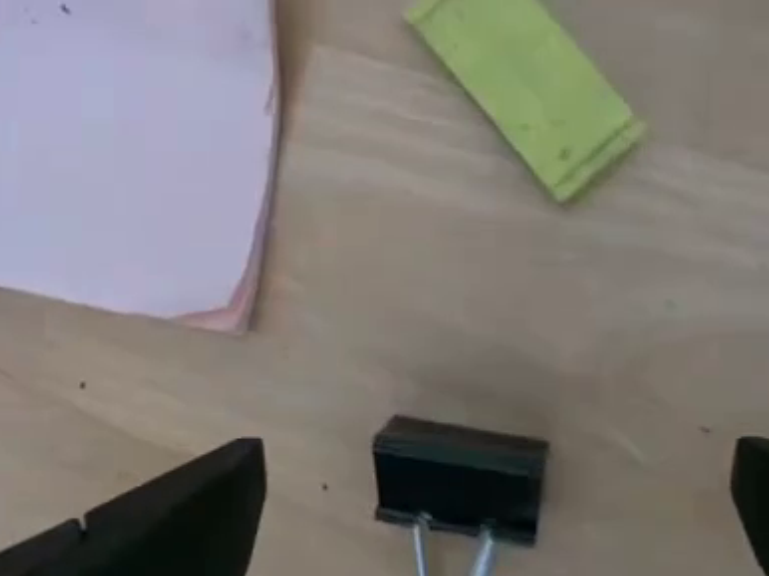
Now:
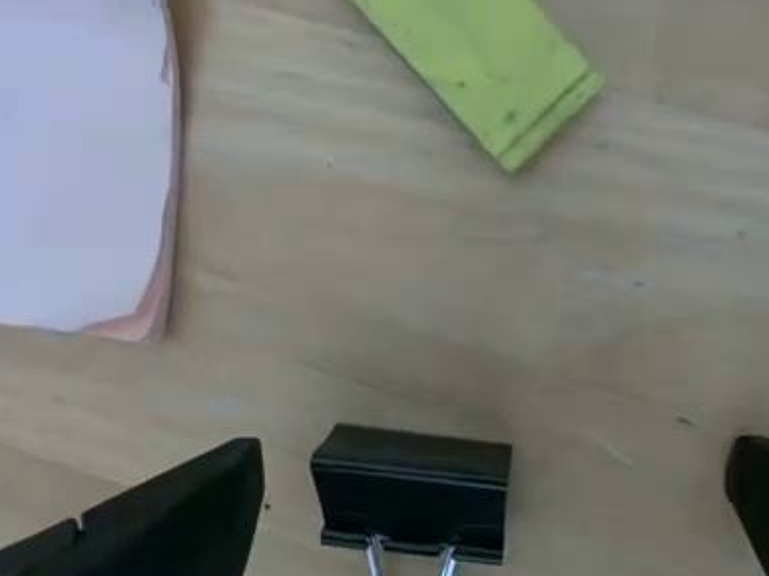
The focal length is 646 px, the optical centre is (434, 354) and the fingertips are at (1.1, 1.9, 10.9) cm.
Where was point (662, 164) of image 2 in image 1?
[696, 202]
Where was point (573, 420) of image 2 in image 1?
[605, 424]
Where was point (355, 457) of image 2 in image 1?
[410, 444]
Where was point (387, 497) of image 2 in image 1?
[436, 480]
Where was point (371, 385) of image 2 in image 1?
[427, 384]
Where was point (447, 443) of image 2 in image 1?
[491, 437]
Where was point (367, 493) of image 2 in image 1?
[419, 475]
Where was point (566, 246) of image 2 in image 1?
[608, 269]
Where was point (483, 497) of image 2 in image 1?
[521, 485]
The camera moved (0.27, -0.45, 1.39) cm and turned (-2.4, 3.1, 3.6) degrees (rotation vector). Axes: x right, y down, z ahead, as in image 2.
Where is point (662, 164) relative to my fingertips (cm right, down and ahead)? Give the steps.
Same point in image 1: (696, 202)
Lens distortion: small
With the camera's turn undone = (696, 202) rotated by (2.4, -3.1, -3.6) degrees = (648, 161)
Parallax in x = 648 − 662 = -14 px
Pixels from centre = 648 − 434 = 214 px
Depth = (focal length × move right − pixels from centre × move ahead) / parallax = (646 × 0.27 − 214 × 1.39) / (-14) = (174.42 − 297.46) / (-14) = -123.04 / (-14) = 8.8 cm
Right of the camera = (x − centre x) × depth / focal length = (662 − 434) × 8.8 / 646 = 3.1 cm
Down from the camera = (y − centre y) × depth / focal length = (164 − 354) × 8.8 / 646 = -2.6 cm
Offset = (right, down, depth) − fingertips = (3.1, -2.6, 8.8) − (1.1, 1.9, 10.9) = (2.0, -4.5, -2.1) cm
Between the fingers? no
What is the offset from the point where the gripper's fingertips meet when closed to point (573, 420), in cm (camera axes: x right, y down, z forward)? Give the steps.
Same point in image 1: (605, 424)
Lens distortion: small
With the camera's turn undone = (605, 424) rotated by (2.4, -3.1, -3.6) degrees = (571, 386)
Parallax in y = 386 − 420 = -34 px
Pixels from centre = 386 − 354 = 32 px
Depth = (focal length × move down − pixels from centre × move ahead) / parallax = (646 × (-0.45) − 32 × 1.39) / (-34) = (-290.7 − 44.48) / (-34) = -335.18 / (-34) = 9.9 cm
Right of the camera = (x − centre x) × depth / focal length = (573 − 434) × 9.9 / 646 = 2.1 cm
Down from the camera = (y − centre y) × depth / focal length = (420 − 354) × 9.9 / 646 = 1.0 cm
Offset = (right, down, depth) − fingertips = (2.1, 1.0, 9.9) − (1.1, 1.9, 10.9) = (1.0, -0.9, -1.0) cm
Between the fingers? maybe
